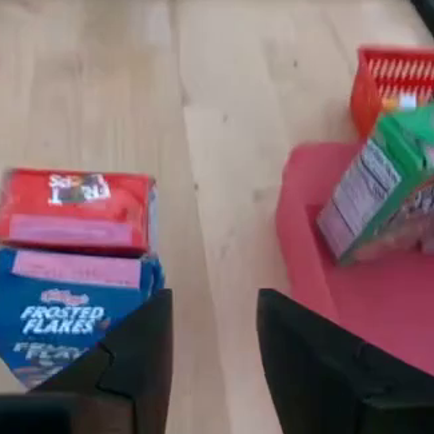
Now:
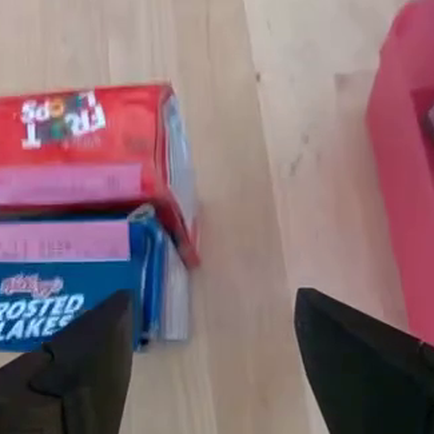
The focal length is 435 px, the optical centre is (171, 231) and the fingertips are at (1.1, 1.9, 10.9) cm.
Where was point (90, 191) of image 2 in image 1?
[96, 239]
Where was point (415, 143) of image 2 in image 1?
[309, 238]
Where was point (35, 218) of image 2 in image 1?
[66, 252]
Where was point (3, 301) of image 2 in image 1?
[42, 305]
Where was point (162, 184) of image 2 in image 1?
[145, 242]
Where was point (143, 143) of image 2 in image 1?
[135, 212]
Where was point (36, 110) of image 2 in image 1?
[60, 180]
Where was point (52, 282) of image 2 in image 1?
[80, 296]
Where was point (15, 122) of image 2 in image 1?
[44, 186]
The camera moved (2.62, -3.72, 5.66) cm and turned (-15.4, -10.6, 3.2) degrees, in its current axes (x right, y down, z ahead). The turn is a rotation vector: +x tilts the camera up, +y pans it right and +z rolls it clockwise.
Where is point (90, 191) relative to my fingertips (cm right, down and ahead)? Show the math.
Match in image 1: (96, 239)
Lens distortion: small
Without the rotation = (96, 239) rotated by (15.4, 10.6, -3.2) degrees = (174, 122)
Disparity in x = 174 − 90 = 84 px
Pixels from centre = 174 − 171 = 3 px
Depth = (focal length × move right − pixels from centre × move ahead) ÷ disparity = (435 × 2.62 − 3 × 5.66) ÷ 84 = (1139.7 − 16.98) ÷ 84 = 1122.72 ÷ 84 = 13.4 cm
Right of the camera = (x − centre x) × depth ÷ focal length = (90 − 171) × 13.4 ÷ 435 = -2.5 cm
Down from the camera = (y − centre y) × depth ÷ focal length = (191 − 231) × 13.4 ÷ 435 = -1.2 cm
Offset = (right, down, depth) − fingertips = (-2.5, -1.2, 13.4) − (1.1, 1.9, 10.9) = (-3.6, -3.1, 2.5) cm
Between the fingers? no
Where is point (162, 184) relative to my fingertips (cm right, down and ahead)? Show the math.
Match in image 1: (145, 242)
Lens distortion: small
Without the rotation = (145, 242) rotated by (15.4, 10.6, -3.2) degrees = (224, 122)
Disparity in x = 224 − 162 = 62 px
Pixels from centre = 224 − 171 = 53 px
Depth = (focal length × move right − pixels from centre × move ahead) ÷ disparity = (435 × 2.62 − 53 × 5.66) ÷ 62 = (1139.7 − 299.98) ÷ 62 = 839.72 ÷ 62 = 13.5 cm
Right of the camera = (x − centre x) × depth ÷ focal length = (162 − 171) × 13.5 ÷ 435 = -0.3 cm
Down from the camera = (y − centre y) × depth ÷ focal length = (184 − 231) × 13.5 ÷ 435 = -1.5 cm
Offset = (right, down, depth) − fingertips = (-0.3, -1.5, 13.5) − (1.1, 1.9, 10.9) = (-1.4, -3.4, 2.6) cm
Between the fingers? no
